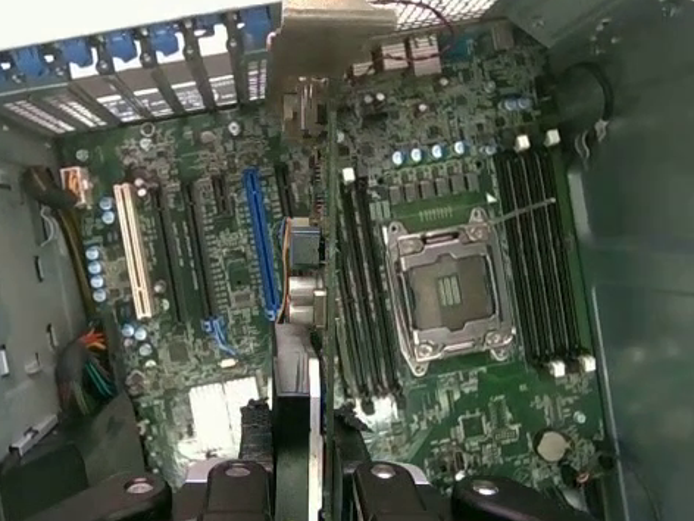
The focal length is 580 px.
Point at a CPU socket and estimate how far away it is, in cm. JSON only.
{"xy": [452, 306], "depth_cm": 38.0}
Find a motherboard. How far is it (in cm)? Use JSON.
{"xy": [465, 364], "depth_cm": 38.3}
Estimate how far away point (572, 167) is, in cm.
37.6
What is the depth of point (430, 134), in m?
0.380
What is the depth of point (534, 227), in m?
0.380
